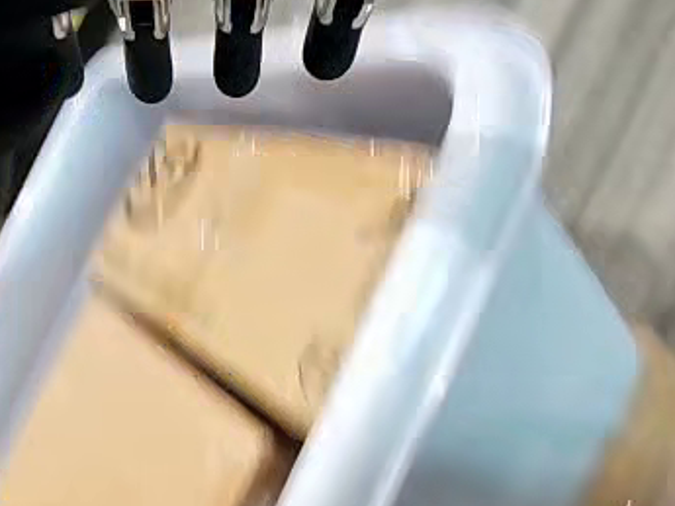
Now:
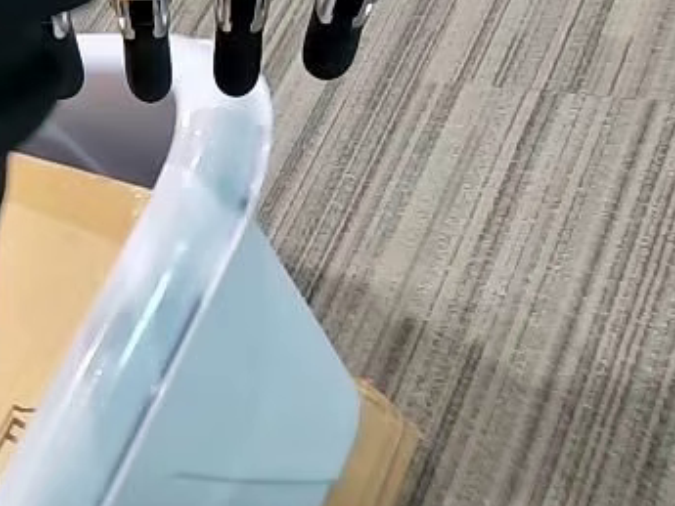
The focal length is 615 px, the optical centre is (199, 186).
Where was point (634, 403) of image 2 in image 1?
out of view
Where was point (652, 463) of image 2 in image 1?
out of view
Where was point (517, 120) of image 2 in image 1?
out of view
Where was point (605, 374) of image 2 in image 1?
out of view
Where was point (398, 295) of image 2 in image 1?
[669, 239]
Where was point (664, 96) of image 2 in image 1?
out of view
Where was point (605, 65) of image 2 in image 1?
out of view
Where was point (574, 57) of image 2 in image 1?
out of view
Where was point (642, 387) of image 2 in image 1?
out of view
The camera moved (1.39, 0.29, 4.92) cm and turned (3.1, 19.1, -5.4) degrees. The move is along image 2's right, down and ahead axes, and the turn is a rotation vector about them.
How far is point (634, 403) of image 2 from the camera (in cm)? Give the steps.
Same point in image 1: out of view, so can't triangulate
Estimated depth ≈ 46.7 cm
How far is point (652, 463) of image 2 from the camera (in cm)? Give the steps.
Same point in image 1: out of view, so can't triangulate
Estimated depth ≈ 44.2 cm
